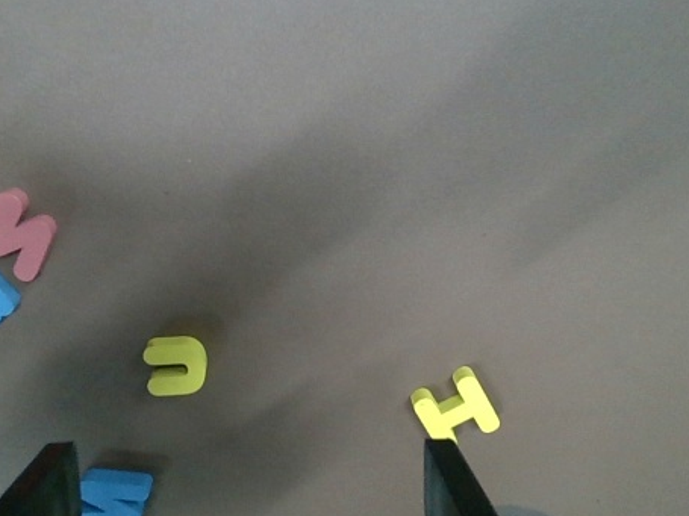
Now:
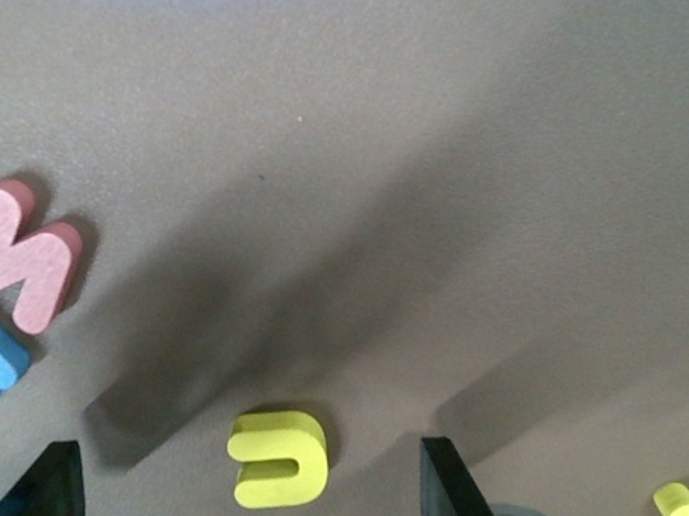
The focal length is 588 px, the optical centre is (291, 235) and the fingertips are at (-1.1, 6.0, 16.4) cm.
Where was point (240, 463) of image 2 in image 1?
[151, 366]
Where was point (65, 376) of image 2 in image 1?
[44, 308]
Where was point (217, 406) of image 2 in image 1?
[139, 329]
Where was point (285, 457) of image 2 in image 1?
[179, 363]
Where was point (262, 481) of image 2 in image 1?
[164, 378]
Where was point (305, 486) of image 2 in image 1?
[191, 382]
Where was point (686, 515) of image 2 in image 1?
[423, 405]
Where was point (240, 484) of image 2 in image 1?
[150, 380]
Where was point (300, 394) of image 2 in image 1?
[191, 325]
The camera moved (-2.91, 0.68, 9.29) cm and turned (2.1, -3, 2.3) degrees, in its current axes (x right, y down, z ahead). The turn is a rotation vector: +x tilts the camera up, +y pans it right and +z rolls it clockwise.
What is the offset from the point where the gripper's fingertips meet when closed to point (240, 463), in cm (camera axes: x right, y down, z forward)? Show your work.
Match in image 1: (151, 366)
Lens distortion: small
With the camera's turn undone = (151, 366) rotated by (-2.1, 3, -2.3) degrees = (188, 392)
Shift in y = 392 − 463 = -71 px
Pixels from centre = 392 − 235 = 157 px
Depth = (focal length × move down − pixels from centre × move ahead) ÷ shift = (588 × 0.68 − 157 × 9.29) ÷ (-71) = (399.84 − 1458.53) ÷ (-71) = -1058.69 ÷ (-71) = 14.9 cm
Right of the camera = (x − centre x) × depth ÷ focal length = (240 − 291) × 14.9 ÷ 588 = -1.3 cm
Down from the camera = (y − centre y) × depth ÷ focal length = (463 − 235) × 14.9 ÷ 588 = 5.8 cm
Offset = (right, down, depth) − fingertips = (-1.3, 5.8, 14.9) − (-1.1, 6.0, 16.4) = (-0.2, -0.2, -1.5) cm
Between the fingers? yes
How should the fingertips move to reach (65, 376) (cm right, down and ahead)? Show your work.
Match in image 1: (44, 308)
Lens distortion: small
With the camera's turn undone = (44, 308) rotated by (-2.1, 3, -2.3) degrees = (82, 337)
Shift in y = 337 − 376 = -39 px
Pixels from centre = 337 − 235 = 102 px
Depth = (focal length × move down − pixels from centre × move ahead) ÷ shift = (588 × 0.68 − 102 × 9.29) ÷ (-39) = (399.84 − 947.58) ÷ (-39) = -547.74 ÷ (-39) = 14.0 cm
Right of the camera = (x − centre x) × depth ÷ focal length = (65 − 291) × 14.0 ÷ 588 = -5.4 cm
Down from the camera = (y − centre y) × depth ÷ focal length = (376 − 235) × 14.0 ÷ 588 = 3.4 cm
Offset = (right, down, depth) − fingertips = (-5.4, 3.4, 14.0) − (-1.1, 6.0, 16.4) = (-4.3, -2.6, -2.4) cm
Between the fingers? no
